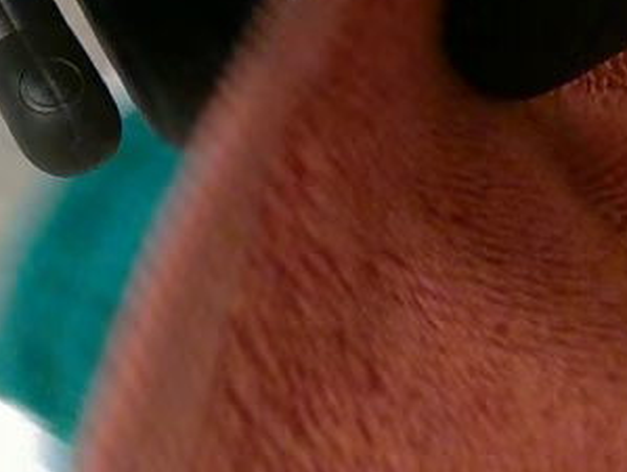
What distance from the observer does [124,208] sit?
1.129 feet

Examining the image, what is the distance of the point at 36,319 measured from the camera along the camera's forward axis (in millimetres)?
345

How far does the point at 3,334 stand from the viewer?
36.3cm

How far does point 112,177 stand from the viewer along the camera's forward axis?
1.156 ft

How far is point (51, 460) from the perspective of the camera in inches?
19.18

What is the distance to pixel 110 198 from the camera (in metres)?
0.35

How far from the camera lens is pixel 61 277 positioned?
343 mm
